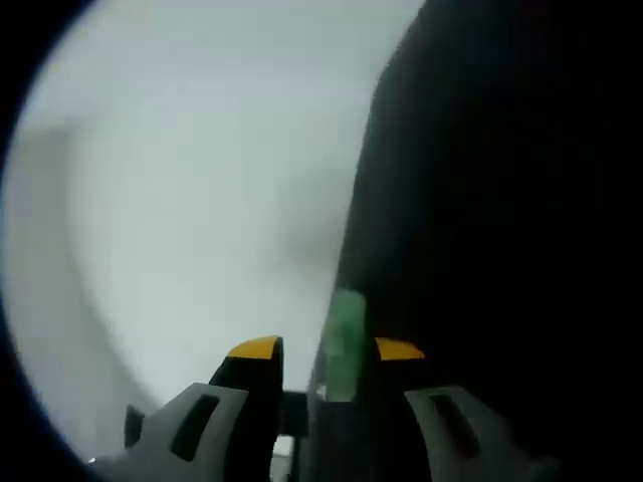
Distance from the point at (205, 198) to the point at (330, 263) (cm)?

40.8 centimeters

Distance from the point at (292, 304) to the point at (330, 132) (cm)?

51.4 centimeters

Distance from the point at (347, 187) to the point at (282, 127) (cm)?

22.9 centimeters

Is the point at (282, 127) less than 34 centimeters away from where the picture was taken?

no

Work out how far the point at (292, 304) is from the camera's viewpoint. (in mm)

646 millimeters

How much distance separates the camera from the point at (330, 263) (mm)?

595 millimeters

